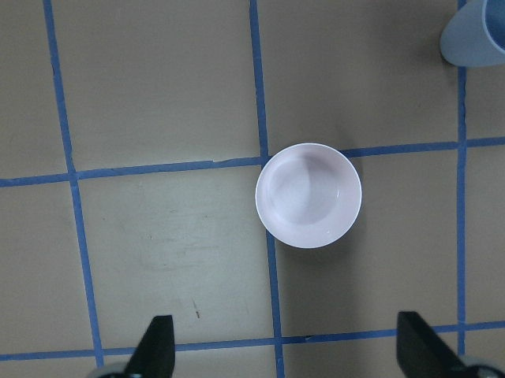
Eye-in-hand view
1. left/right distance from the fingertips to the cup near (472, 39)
Right by 19.9cm.
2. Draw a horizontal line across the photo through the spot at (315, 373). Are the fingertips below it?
No.
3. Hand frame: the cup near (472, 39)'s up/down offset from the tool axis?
Up by 18.2cm.
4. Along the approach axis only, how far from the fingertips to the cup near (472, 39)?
22.1cm.
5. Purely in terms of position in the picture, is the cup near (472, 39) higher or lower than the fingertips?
Higher.
